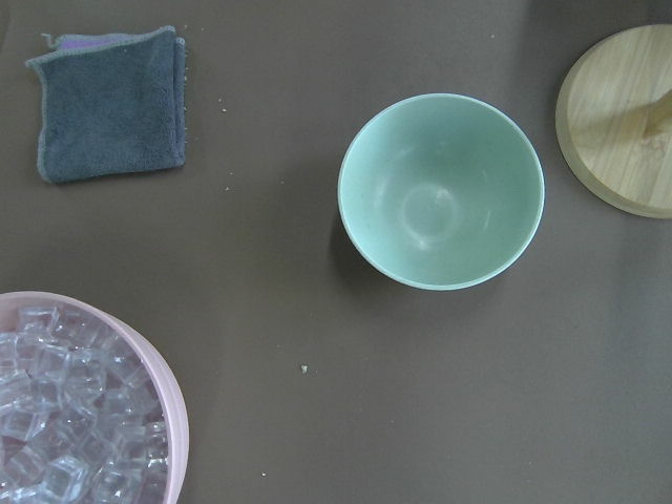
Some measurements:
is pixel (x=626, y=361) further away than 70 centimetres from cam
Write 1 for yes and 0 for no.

0

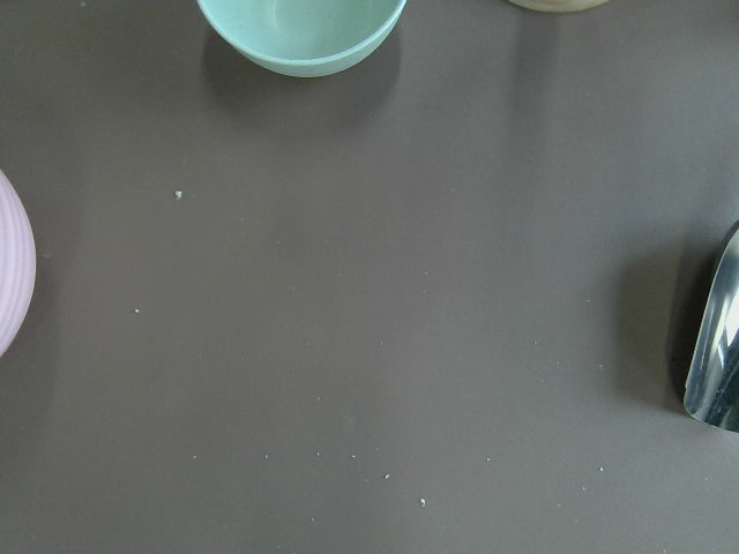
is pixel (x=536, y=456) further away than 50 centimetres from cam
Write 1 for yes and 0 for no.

0

